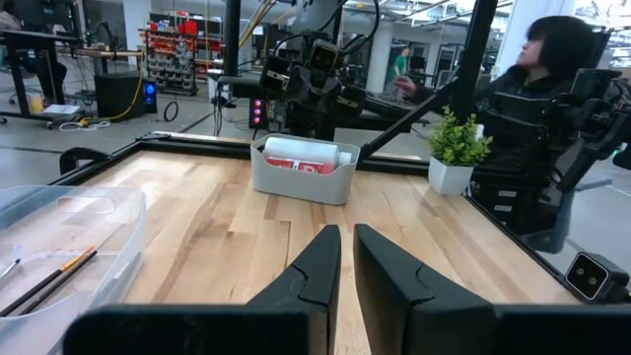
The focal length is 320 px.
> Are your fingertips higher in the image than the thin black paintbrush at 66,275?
Yes.
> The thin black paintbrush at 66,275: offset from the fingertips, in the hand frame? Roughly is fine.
Head 27 cm left, 14 cm down and 17 cm forward.
